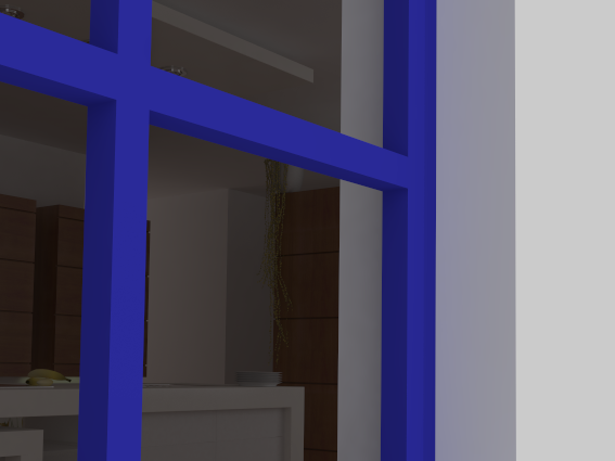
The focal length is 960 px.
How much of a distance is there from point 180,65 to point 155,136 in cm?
207

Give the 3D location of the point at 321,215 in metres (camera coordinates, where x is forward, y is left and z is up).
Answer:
(5.97, -0.08, 0.09)

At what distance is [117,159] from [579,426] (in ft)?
2.09

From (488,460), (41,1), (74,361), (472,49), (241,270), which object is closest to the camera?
(488,460)

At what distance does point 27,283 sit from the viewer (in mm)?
6343

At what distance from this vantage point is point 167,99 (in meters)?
0.67

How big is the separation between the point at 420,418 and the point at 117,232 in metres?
0.43

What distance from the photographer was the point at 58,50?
0.60m

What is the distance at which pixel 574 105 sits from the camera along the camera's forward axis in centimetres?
108

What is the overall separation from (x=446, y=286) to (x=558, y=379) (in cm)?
15

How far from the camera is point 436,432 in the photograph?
0.95 m

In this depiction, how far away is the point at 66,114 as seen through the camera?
6178 millimetres

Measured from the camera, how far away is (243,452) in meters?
4.46

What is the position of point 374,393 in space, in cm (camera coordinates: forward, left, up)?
(100, -7, -17)

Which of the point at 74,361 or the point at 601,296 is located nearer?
the point at 601,296

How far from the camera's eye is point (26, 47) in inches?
22.7

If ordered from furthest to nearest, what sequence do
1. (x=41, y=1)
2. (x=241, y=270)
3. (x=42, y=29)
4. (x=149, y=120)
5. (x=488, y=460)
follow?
(x=241, y=270) → (x=41, y=1) → (x=488, y=460) → (x=149, y=120) → (x=42, y=29)

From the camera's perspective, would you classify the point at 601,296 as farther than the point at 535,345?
Yes

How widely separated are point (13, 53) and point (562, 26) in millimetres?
677

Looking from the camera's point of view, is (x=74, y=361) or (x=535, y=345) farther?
(x=74, y=361)

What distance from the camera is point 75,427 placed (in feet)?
13.5

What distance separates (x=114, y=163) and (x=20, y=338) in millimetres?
5950

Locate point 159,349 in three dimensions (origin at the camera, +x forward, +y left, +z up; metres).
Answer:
(8.99, 1.40, -1.13)
